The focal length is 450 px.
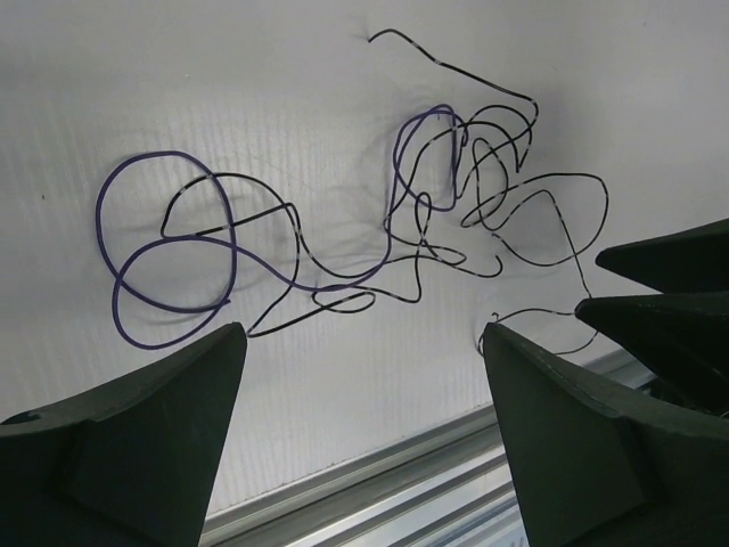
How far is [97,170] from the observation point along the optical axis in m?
0.177

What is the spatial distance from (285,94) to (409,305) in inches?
5.33

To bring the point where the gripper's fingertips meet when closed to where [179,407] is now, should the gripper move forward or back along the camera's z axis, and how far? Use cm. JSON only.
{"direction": "back", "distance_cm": 5.2}

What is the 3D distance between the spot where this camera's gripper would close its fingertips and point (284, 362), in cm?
9.7

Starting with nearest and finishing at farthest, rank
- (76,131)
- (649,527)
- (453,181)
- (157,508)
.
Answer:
(649,527), (157,508), (76,131), (453,181)

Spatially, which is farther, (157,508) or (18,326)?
(18,326)

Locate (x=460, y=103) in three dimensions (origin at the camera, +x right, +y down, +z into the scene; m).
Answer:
(0.062, -0.105, 0.248)

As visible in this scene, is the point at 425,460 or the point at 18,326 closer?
the point at 18,326

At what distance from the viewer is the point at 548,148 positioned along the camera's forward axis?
28.8 centimetres

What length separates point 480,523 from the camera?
0.352 m

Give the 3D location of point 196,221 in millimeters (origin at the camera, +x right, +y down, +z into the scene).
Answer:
(-70, -29, 198)

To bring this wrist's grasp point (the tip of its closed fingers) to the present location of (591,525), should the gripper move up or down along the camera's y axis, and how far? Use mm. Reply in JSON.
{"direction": "down", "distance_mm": 25}

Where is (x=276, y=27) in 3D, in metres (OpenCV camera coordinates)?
(-0.034, -0.116, 0.195)

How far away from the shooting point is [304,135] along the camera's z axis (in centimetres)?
21.2

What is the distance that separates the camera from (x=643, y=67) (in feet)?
1.035

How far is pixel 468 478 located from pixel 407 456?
6.8cm

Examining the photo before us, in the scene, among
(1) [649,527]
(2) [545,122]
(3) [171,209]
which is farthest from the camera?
(2) [545,122]

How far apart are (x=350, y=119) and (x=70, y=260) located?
14.1cm

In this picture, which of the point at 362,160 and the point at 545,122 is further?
the point at 545,122

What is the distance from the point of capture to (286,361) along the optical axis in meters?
0.237

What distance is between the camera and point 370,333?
0.257 metres

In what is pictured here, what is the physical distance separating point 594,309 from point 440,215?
0.099 m

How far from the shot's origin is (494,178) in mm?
273

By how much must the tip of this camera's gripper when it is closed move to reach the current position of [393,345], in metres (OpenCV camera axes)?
(0.026, 0.019, 0.118)

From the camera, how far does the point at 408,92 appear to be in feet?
0.761

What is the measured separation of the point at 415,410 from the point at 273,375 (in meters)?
0.105

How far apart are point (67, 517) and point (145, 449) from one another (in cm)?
1.9
